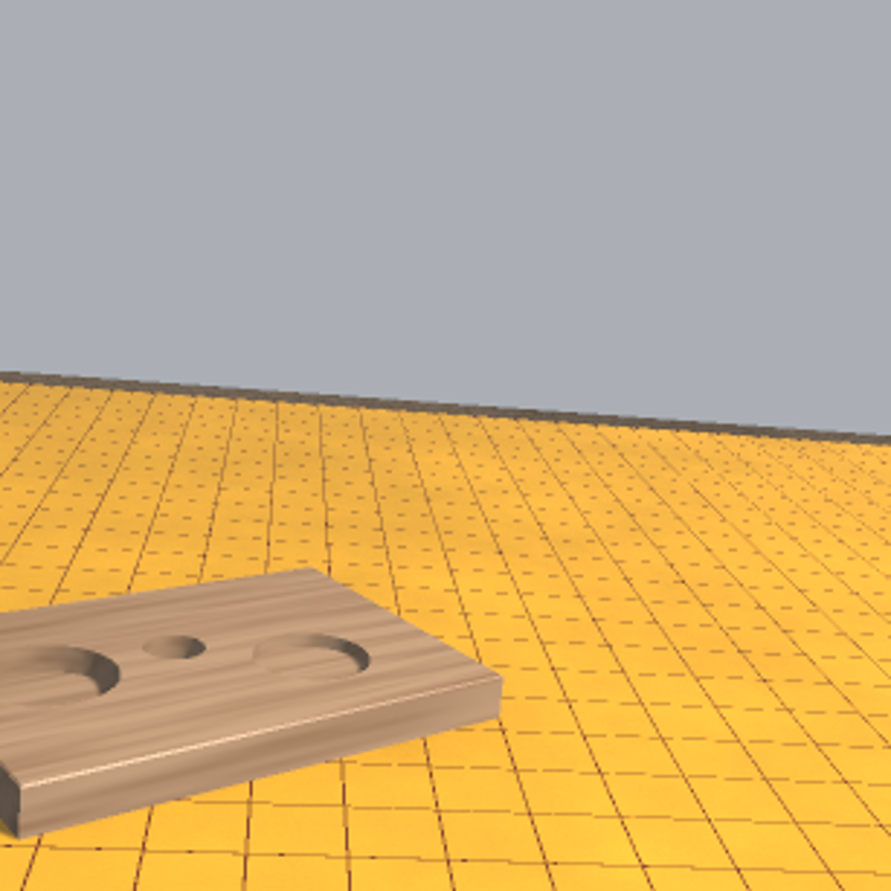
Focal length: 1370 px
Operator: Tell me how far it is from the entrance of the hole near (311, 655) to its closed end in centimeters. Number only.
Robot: 0.4
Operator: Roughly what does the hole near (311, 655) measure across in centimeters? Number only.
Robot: 3.1
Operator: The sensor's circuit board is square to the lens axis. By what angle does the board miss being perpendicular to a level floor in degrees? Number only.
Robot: 13
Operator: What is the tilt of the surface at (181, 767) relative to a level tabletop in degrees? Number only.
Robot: 89
